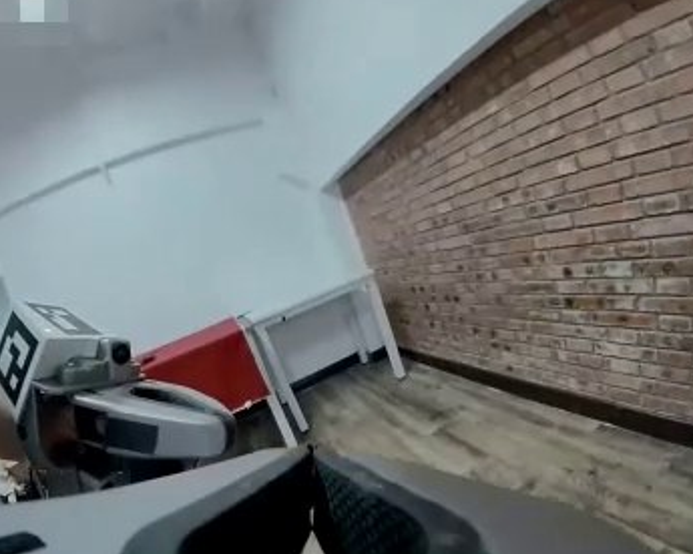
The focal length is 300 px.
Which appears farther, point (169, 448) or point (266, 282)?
point (266, 282)

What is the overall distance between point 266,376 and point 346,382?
0.923m

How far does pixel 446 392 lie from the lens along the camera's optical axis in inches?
63.15

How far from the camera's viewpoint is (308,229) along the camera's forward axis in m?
2.275

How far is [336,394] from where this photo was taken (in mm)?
2022

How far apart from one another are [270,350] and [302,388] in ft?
2.626

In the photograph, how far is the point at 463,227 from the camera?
1.383 meters

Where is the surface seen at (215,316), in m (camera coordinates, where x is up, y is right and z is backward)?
(-0.272, -0.919, -2.007)

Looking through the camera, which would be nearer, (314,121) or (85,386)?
(85,386)

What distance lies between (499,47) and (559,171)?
0.479 meters

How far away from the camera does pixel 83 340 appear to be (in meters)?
0.166

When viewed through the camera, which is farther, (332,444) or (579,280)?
(332,444)

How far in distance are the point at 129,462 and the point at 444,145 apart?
147.2 centimetres

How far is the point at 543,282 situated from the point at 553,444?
630 mm

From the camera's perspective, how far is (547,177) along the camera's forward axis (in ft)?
3.120

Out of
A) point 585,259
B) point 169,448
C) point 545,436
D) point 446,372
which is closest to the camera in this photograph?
point 169,448

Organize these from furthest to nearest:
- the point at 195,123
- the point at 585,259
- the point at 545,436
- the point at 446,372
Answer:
the point at 195,123, the point at 446,372, the point at 545,436, the point at 585,259

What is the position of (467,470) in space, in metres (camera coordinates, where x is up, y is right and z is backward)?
(-0.739, 0.482, -1.019)

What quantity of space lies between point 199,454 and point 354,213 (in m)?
2.136

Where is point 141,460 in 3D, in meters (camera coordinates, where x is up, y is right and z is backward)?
(-0.117, -0.129, -0.148)

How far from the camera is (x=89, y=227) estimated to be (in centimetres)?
169.9

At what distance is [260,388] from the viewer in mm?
1365

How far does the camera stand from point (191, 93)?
1.973m
